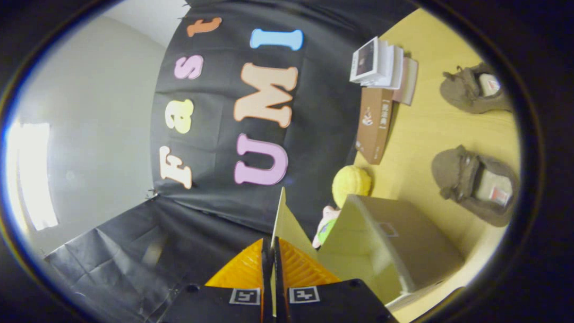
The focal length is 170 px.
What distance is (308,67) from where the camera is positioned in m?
0.800

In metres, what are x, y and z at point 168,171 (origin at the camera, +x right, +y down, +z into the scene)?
(-0.877, 0.070, 1.074)

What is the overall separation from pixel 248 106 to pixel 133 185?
45.39 inches

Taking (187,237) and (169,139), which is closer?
(187,237)

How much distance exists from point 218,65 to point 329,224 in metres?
1.105

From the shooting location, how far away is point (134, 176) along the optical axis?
3.199ft

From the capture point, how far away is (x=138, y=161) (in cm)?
100.2

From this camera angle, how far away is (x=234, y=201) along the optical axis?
3.597ft

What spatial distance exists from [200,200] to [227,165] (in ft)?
1.279

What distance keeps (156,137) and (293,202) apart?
3.660ft

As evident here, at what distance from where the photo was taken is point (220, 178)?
1.044 metres

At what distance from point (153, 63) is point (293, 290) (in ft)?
5.380

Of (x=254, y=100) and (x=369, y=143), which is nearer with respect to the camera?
(x=369, y=143)

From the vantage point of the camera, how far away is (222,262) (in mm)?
757

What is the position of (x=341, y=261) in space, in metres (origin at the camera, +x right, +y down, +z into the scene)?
(0.150, 0.294, 0.370)

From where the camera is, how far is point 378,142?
0.500 metres

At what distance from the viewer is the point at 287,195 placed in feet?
3.419

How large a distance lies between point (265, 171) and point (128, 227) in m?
1.070

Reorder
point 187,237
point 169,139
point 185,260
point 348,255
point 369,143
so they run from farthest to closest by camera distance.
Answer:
1. point 169,139
2. point 187,237
3. point 185,260
4. point 369,143
5. point 348,255

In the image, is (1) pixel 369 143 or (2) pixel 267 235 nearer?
(1) pixel 369 143

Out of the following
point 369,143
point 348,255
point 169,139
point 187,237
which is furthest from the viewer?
point 169,139

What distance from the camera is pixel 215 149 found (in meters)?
0.987

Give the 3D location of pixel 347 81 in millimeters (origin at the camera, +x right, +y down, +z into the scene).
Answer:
(330, -490, 800)
